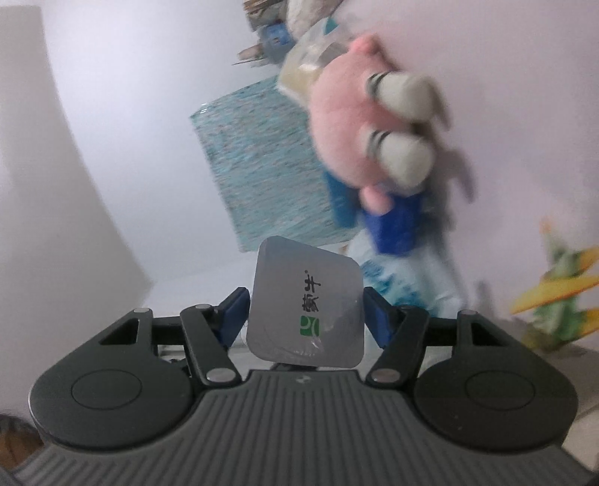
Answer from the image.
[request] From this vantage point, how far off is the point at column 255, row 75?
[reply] 167.7 centimetres.
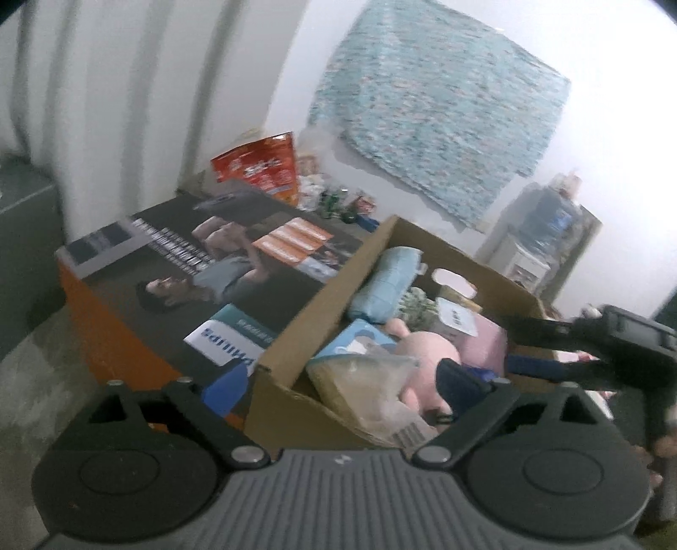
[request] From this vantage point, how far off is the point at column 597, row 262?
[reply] 167.9 centimetres.
